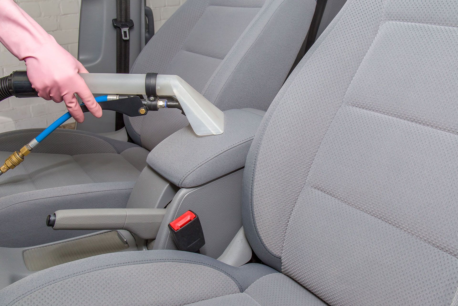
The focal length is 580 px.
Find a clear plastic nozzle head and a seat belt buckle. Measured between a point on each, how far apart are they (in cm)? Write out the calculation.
Clear plastic nozzle head: at (165, 87), depth ≈ 114.0 cm
Seat belt buckle: at (187, 232), depth ≈ 106.4 cm
Offset across the image ≈ 27.9 cm
Depth offset = 114.0 − 106.4 = 7.6 cm
Distance = √(offset across the image² + depth offset²) = √(27.9² + 7.6²) = 28.9 cm
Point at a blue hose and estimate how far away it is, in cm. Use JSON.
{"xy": [62, 121], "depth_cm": 120.0}
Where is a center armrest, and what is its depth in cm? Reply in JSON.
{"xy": [206, 151], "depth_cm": 111.1}
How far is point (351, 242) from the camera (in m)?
0.969
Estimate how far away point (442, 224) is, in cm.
88.6
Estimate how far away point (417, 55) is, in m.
0.946
